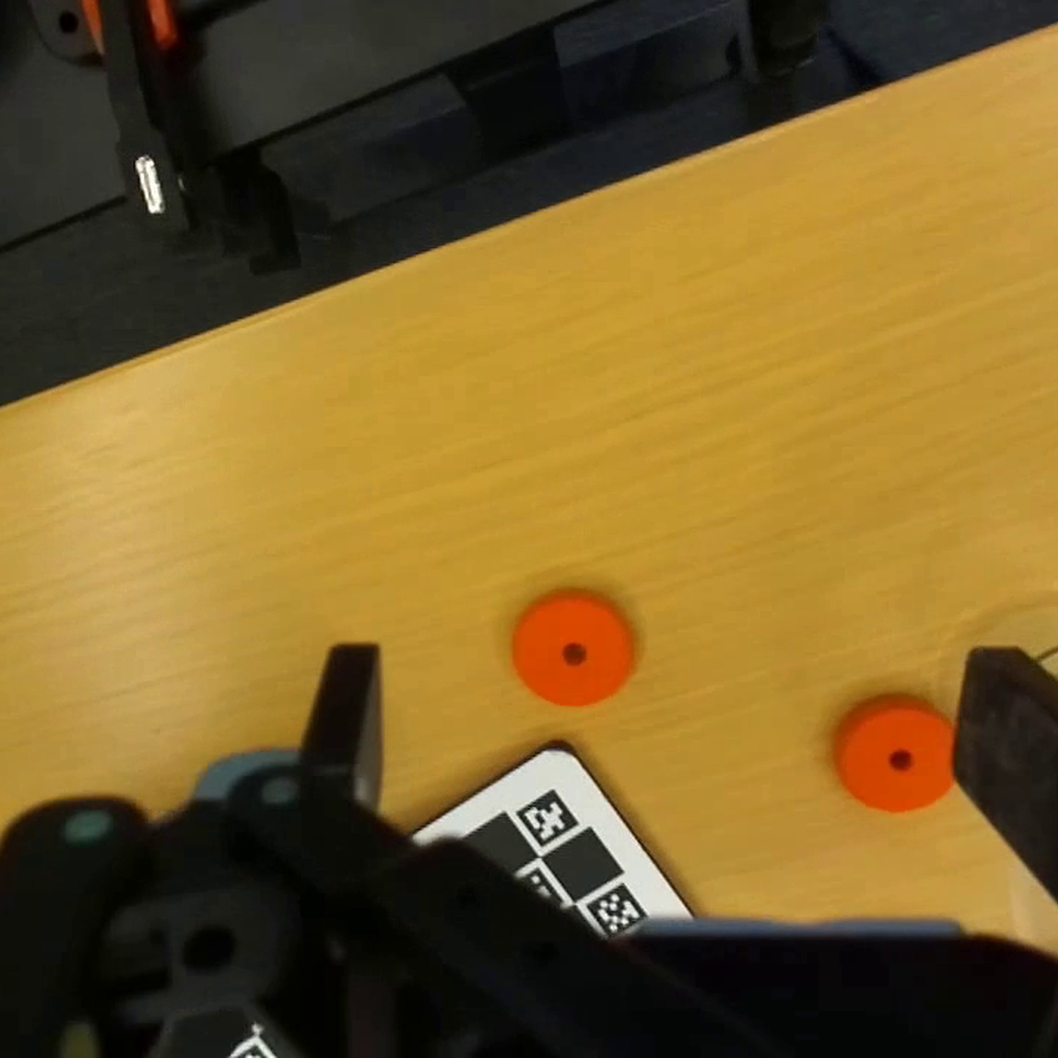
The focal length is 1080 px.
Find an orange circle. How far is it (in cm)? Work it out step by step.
Location: (573, 644)
Opposite edges: (513, 648), (634, 648)
Apparent span = 634 - 513 = 121 px
Actual span ~ 3.7 cm
Depth = focal length * actual span / apparent span = 1080 * 3.7 / 121 = 33.0 cm
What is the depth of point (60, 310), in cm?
142.0
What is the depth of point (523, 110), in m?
1.081
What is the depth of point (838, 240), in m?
0.307
